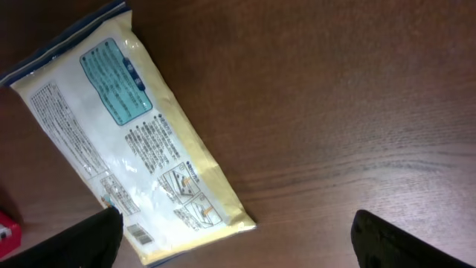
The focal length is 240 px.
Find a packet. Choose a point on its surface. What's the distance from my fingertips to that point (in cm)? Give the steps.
Where the fingertips would meet: at (235, 222), depth ~ 9.5 cm
Packet: at (90, 85), depth ~ 18.9 cm
Ahead = object depth - fingertip depth = 18.9 - 9.5 = 9.4 cm
Right of the fingertips ~ -11.5 cm
Down from the fingertips ~ -7.2 cm
Total distance = sqrt(ahead**2 + right**2 + down**2) = sqrt(9.4**2 + (-11.5)**2 + (-7.2)**2) = 16.5 cm
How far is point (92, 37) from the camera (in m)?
0.19
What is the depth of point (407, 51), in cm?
18.5
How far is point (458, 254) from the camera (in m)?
0.22
